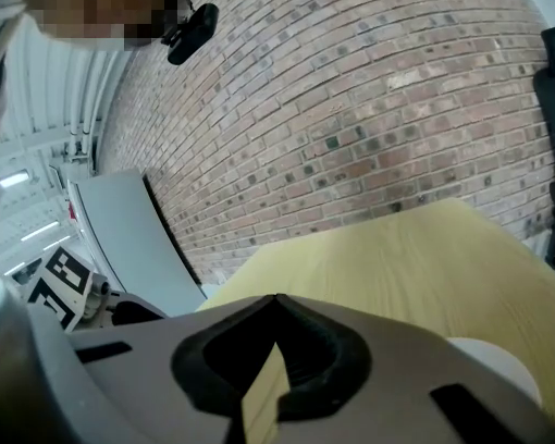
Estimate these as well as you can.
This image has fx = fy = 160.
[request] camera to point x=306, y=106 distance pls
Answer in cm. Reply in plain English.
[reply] It's about 51.9 cm away.
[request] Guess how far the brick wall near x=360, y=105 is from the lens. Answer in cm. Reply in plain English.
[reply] I'd estimate 44.6 cm.
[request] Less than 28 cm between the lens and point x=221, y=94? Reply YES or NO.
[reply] NO.
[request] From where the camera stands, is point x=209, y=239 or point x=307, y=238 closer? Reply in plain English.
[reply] It's point x=307, y=238.
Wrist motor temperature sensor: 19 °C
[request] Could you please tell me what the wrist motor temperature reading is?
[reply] 19 °C
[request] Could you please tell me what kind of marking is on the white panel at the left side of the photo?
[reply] Black blocky squares, like a fiducial marker
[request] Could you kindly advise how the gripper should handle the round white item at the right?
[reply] Grip it gently by its rim and keep it level as you lift it.
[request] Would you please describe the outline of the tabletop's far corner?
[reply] Angular, with straight edges
